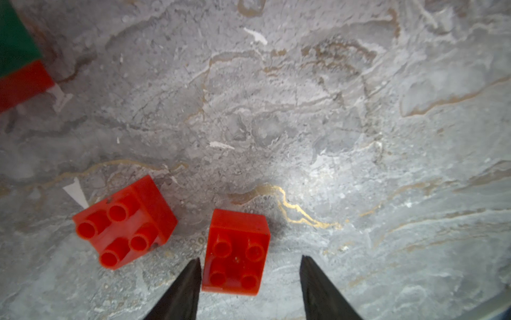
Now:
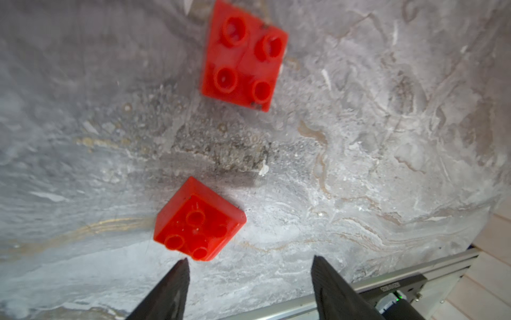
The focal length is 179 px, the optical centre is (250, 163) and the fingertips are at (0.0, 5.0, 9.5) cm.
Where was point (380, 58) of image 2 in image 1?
[262, 70]
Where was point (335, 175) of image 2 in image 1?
[324, 203]
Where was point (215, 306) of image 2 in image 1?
out of view
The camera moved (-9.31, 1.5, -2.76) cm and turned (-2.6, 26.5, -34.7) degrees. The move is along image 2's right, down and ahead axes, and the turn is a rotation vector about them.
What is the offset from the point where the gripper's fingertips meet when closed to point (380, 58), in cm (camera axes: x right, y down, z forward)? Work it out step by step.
In image 1: (262, 70)
Lens distortion: small
Without the rotation = (262, 70) rotated by (2.6, -26.5, 34.7) degrees = (238, 59)
Parallax in x = 238 - 380 = -142 px
Pixels from centre = 238 - 250 = -12 px
Depth = (focal length * move right - pixels from centre * move ahead) / parallax = (179 * (-9.31) - (-12) * (-2.76)) / (-142) = (-1666.49 - 33.12) / (-142) = -1699.61 / (-142) = 12.0 cm
Right of the camera ~ 8.7 cm
Down from the camera ~ -6.7 cm
From the fingertips = (right, down, depth) - fingertips = (8.7, -6.7, 12.0) - (0.0, 5.0, 9.5) = (8.7, -11.7, 2.5) cm
If I closed now, would that point be between the fingertips? no
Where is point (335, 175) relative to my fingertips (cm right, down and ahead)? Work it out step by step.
In image 1: (324, 203)
Lens distortion: small
Without the rotation = (324, 203) rotated by (2.6, -26.5, 34.7) degrees = (211, 202)
Parallax in x = 211 - 335 = -124 px
Pixels from centre = 211 - 250 = -39 px
Depth = (focal length * move right - pixels from centre * move ahead) / parallax = (179 * (-9.31) - (-39) * (-2.76)) / (-124) = (-1666.49 - 107.64) / (-124) = -1774.13 / (-124) = 14.3 cm
Right of the camera = (x - centre x) * depth / focal length = (335 - 250) * 14.3 / 179 = 6.8 cm
Down from the camera = (y - centre y) * depth / focal length = (175 - 163) * 14.3 / 179 = 1.0 cm
From the fingertips = (right, down, depth) - fingertips = (6.8, 1.0, 14.3) - (0.0, 5.0, 9.5) = (6.8, -4.0, 4.8) cm
If I closed now, would that point be between the fingertips? no
